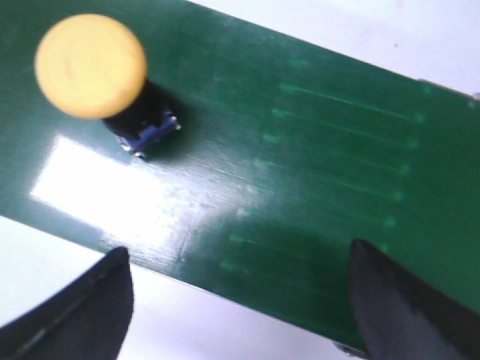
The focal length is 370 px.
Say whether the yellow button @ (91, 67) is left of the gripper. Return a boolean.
True

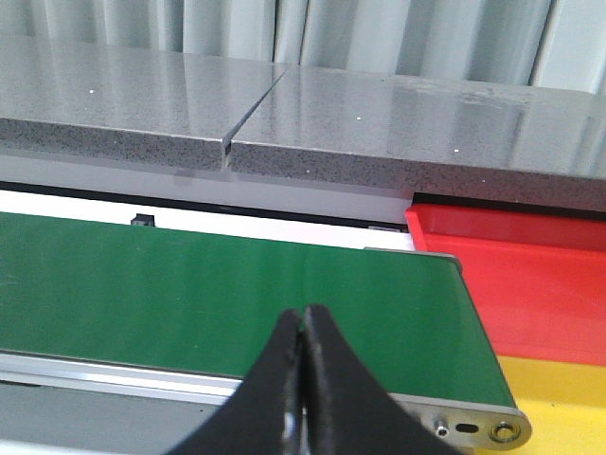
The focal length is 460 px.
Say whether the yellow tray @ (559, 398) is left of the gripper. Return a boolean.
False

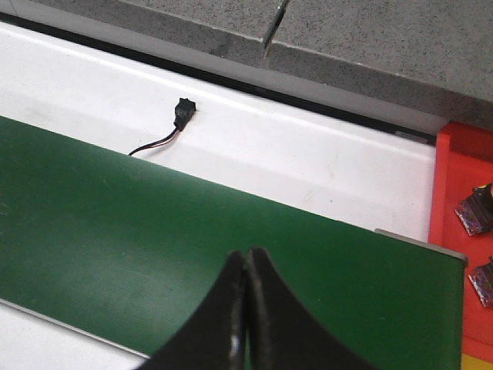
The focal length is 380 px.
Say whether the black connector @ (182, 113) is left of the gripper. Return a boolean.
True

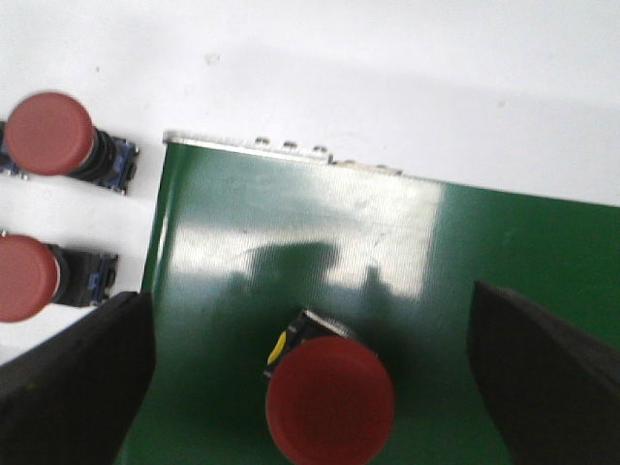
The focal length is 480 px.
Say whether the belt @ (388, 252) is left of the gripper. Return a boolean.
False

